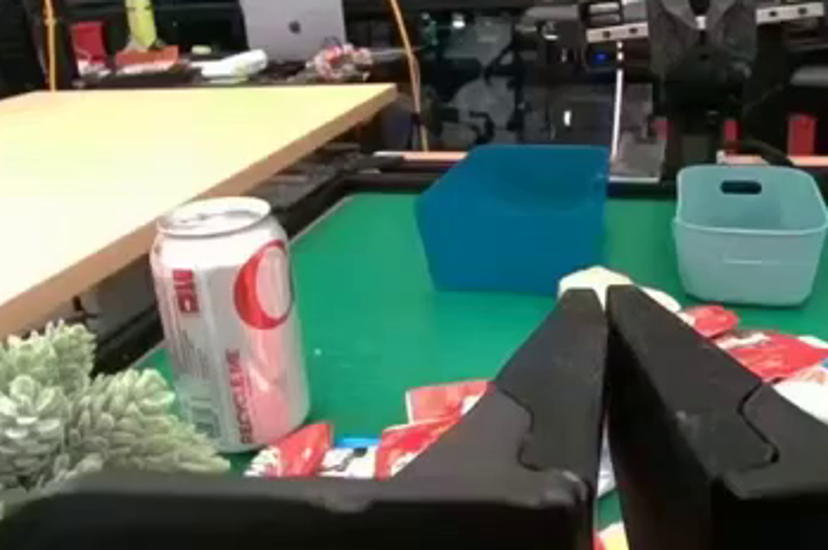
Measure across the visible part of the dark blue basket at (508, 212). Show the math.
Real span ≈ 13.5 cm
Opposite edges: (418, 216), (601, 221)
Apparent span = √((601 − 418)² + (221 − 216)²) = 183 px
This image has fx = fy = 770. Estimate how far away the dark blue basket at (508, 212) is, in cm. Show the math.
Depth = focal length × real span / apparent span = 770 × 13.5 / 183 = 56.8 cm
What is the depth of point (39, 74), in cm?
233.0
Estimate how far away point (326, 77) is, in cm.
218.2
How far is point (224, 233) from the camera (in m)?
0.365
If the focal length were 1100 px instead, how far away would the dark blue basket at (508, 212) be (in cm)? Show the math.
Depth = focal length × real span / apparent span = 1100 × 13.5 / 183 = 81.1 cm
